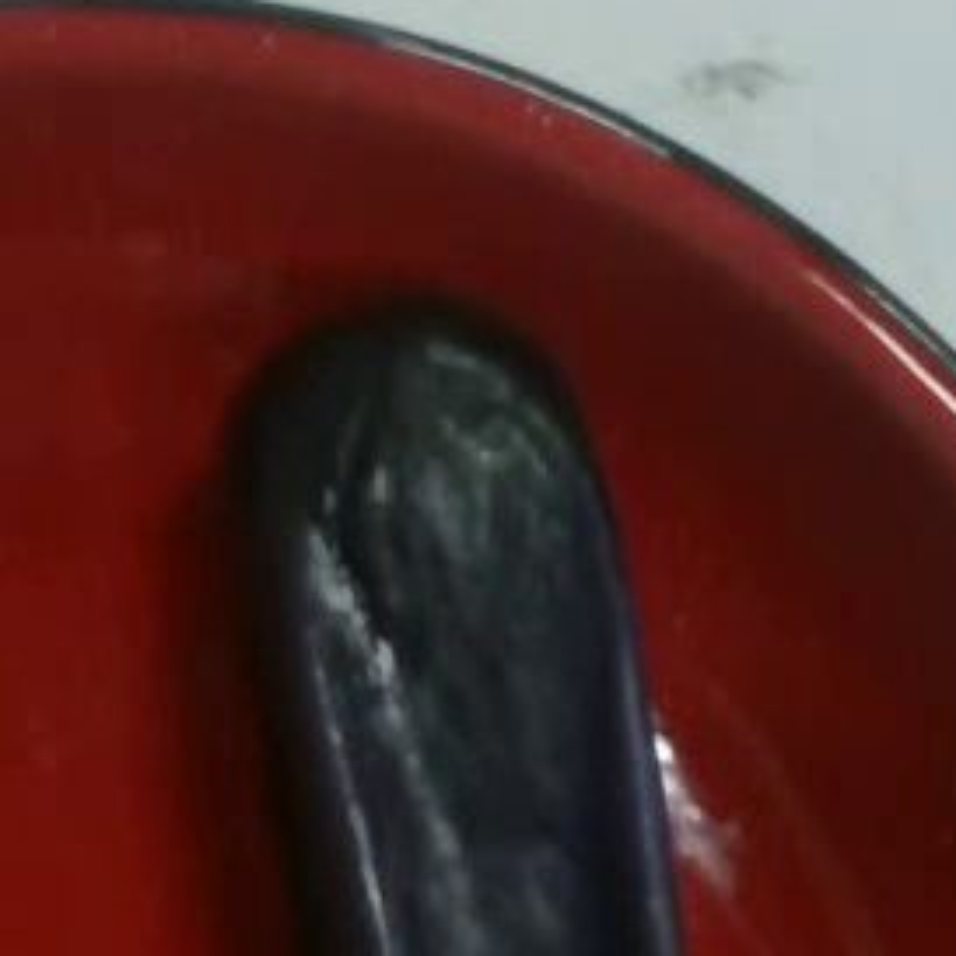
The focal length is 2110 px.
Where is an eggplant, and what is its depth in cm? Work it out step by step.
Location: (485, 905)
Edge pixels: (302, 933), (671, 870)
Span in the image = sqrt((671 - 302)^2 + (933 - 870)^2) = 374 px
Actual span: about 3.9 cm
Depth = focal length * actual span / span in the image = 2110 * 3.9 / 374 = 22.0 cm
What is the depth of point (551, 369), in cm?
22.9
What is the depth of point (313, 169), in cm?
23.1
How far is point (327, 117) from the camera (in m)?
0.228
